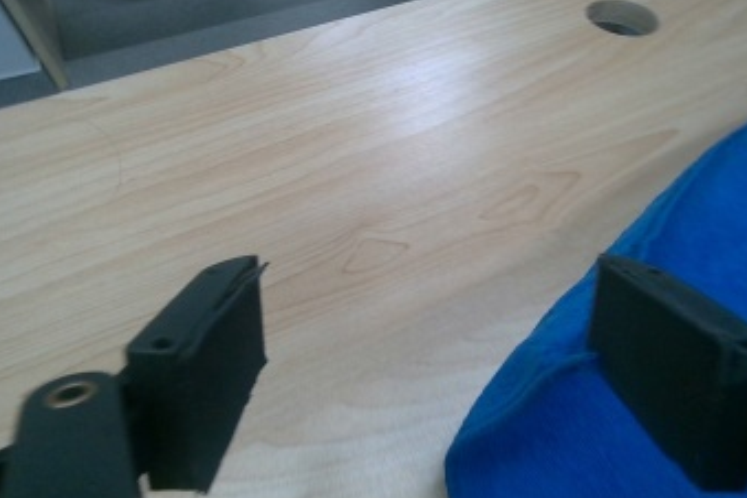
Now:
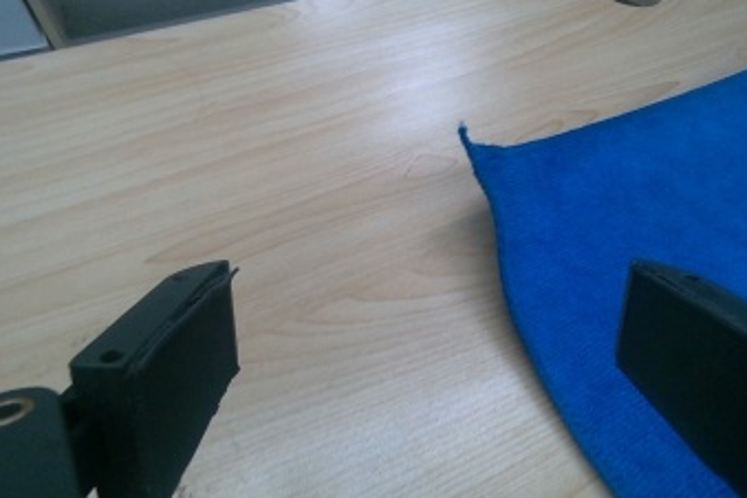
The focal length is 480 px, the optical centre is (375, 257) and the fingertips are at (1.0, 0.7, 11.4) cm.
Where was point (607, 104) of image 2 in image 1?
[591, 163]
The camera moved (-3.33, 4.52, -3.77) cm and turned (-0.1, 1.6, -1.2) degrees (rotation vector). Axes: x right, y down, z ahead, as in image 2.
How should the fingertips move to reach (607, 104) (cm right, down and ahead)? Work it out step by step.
Same point in image 1: (591, 163)
Lens distortion: small
Corrected for the turn = (591, 163) rotated by (0.1, -1.6, 1.2) degrees = (577, 168)
Disparity in y = 168 - 104 = 64 px
Pixels from centre = 168 - 257 = -89 px
Depth = (focal length × move down - pixels from centre × move ahead) / disparity = (480 × 4.52 - (-89) × (-3.77)) / 64 = (2169.6 - 335.53) / 64 = 1834.07 / 64 = 28.7 cm
Right of the camera = (x - centre x) × depth / focal length = (607 - 375) × 28.7 / 480 = 13.9 cm
Down from the camera = (y - centre y) × depth / focal length = (104 - 257) × 28.7 / 480 = -9.1 cm
Offset = (right, down, depth) - fingertips = (13.9, -9.1, 28.7) - (1.0, 0.7, 11.4) = (12.9, -9.8, 17.3) cm
Between the fingers? no
